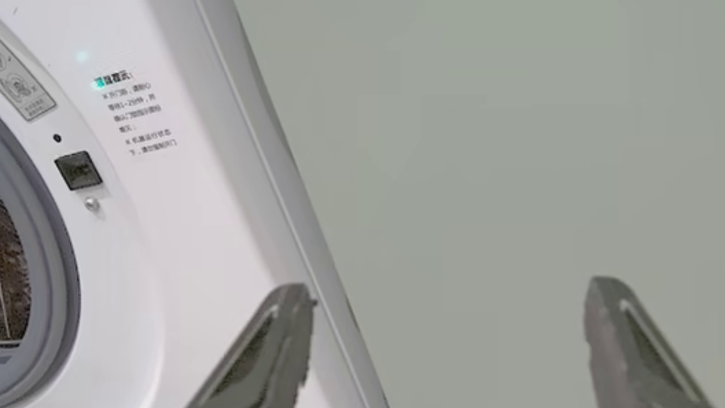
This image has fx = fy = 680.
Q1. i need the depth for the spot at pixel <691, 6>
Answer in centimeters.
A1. 31.8 cm

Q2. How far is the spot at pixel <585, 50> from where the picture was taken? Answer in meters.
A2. 0.336 m

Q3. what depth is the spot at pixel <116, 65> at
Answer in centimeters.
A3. 37.3 cm

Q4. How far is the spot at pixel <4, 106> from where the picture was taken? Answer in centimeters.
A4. 41.9 cm

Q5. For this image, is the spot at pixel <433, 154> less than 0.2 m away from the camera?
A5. Nope

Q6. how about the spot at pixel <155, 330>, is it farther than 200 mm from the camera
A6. Yep

